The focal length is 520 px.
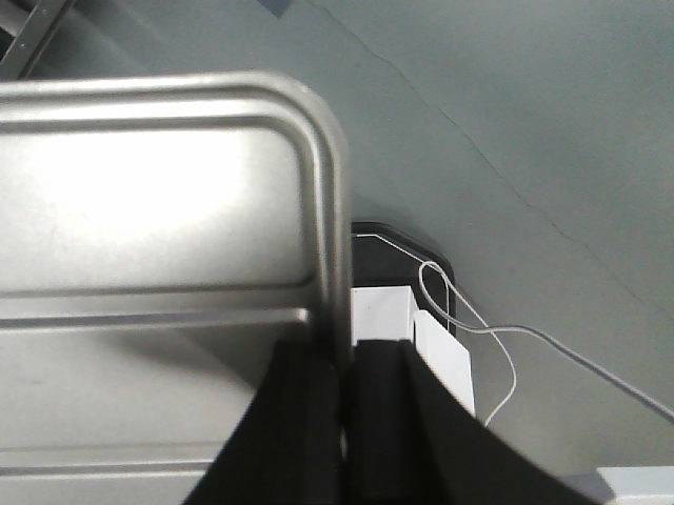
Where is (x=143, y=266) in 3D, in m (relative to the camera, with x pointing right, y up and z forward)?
(-0.043, -0.007, 0.114)

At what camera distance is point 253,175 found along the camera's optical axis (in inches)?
4.42

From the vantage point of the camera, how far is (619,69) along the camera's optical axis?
922mm

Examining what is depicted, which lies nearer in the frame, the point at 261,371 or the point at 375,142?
the point at 261,371

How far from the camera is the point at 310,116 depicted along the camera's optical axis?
10.4 cm

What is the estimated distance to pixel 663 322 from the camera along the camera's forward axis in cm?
112.4

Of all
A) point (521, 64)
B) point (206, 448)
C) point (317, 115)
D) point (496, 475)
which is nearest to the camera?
point (496, 475)

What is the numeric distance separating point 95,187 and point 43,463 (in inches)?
3.28

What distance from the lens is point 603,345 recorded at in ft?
3.94

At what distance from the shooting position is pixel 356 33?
0.93 metres

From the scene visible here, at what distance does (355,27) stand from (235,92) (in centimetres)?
89.2

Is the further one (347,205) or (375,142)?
(375,142)

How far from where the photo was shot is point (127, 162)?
0.11m

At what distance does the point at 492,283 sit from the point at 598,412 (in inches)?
38.17

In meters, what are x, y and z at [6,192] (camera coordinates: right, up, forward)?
(-0.073, 0.009, 0.114)

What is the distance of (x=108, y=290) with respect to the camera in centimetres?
11.5

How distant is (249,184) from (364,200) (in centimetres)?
102.4
